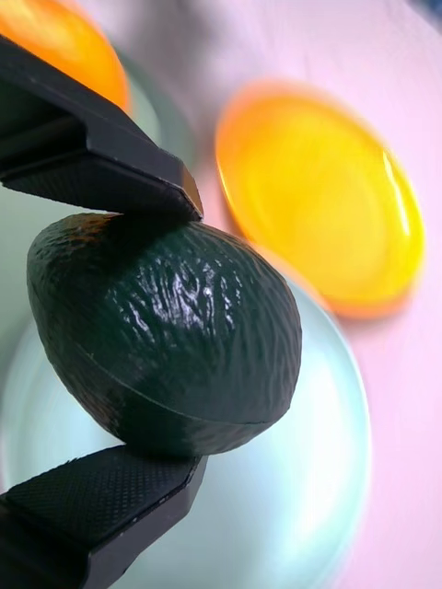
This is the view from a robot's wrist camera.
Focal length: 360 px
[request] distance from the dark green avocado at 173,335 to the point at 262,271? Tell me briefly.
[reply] 30 mm or so.
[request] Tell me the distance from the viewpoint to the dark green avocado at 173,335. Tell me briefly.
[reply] Close to 72 mm.
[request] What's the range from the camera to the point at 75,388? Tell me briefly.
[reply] Close to 80 mm.
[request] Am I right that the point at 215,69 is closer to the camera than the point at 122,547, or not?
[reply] no
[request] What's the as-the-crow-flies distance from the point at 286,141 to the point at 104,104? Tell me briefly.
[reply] roughly 268 mm
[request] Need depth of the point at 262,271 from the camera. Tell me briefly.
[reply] 89 mm.
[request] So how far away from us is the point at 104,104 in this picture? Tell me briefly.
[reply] About 61 mm.
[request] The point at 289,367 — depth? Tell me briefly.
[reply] Somewhere near 90 mm.
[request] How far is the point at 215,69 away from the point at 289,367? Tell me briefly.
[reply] Approximately 290 mm.
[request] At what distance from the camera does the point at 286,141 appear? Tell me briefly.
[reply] The depth is 302 mm.
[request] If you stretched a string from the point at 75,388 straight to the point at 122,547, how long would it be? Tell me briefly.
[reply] About 33 mm apart.
